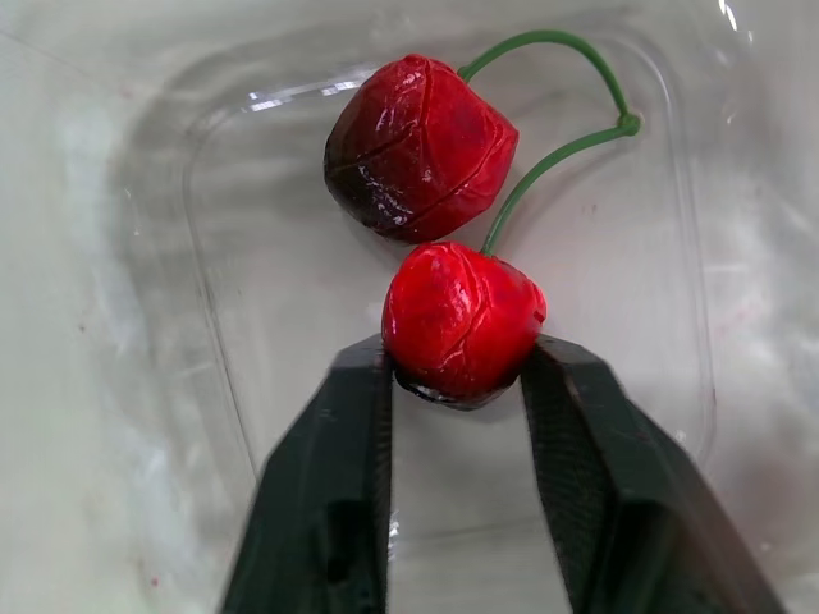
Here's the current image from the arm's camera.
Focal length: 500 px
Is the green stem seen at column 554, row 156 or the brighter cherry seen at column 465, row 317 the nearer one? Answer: the brighter cherry
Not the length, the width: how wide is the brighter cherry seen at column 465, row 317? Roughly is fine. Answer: about 27 millimeters
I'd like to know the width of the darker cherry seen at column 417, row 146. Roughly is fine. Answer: about 32 millimeters
